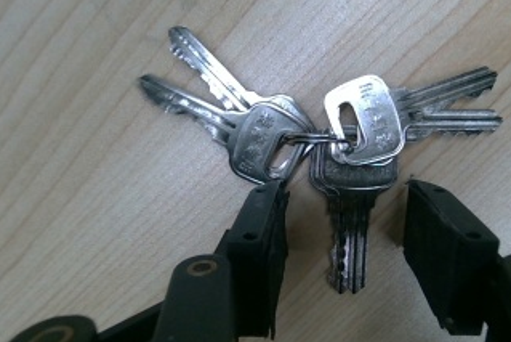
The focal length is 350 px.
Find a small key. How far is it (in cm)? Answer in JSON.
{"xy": [351, 185], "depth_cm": 10.2}
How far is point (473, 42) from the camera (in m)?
0.100
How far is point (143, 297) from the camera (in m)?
0.112
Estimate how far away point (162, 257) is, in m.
0.110
